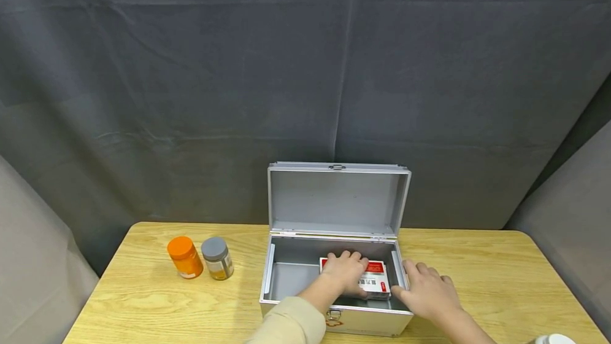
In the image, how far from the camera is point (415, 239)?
0.749 meters

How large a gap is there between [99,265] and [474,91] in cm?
98.8

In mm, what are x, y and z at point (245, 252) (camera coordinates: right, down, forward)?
(-146, 215, 702)

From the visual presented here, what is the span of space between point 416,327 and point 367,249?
173 millimetres

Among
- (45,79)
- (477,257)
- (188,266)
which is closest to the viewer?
(45,79)

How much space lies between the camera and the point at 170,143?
603 millimetres

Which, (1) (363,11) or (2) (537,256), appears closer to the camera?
(1) (363,11)

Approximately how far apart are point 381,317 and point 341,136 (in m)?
0.383

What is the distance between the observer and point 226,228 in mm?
754

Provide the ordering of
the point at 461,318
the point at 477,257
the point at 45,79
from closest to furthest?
the point at 461,318 < the point at 45,79 < the point at 477,257

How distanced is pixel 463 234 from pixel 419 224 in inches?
4.22

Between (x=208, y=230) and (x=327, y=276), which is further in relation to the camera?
(x=208, y=230)

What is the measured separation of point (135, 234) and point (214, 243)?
300 mm

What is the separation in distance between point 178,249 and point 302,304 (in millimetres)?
316

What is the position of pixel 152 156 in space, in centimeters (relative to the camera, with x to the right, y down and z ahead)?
(-33.5, -3.8, 62.8)

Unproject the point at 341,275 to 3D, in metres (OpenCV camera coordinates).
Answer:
(0.060, 0.192, 0.501)

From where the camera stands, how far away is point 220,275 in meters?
0.620

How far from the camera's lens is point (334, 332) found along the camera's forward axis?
0.560 meters

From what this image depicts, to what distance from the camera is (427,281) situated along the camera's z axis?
0.501 meters

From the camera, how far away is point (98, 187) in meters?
0.645

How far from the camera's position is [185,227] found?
2.509ft

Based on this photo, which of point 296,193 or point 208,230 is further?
point 208,230

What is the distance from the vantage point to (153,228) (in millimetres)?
759
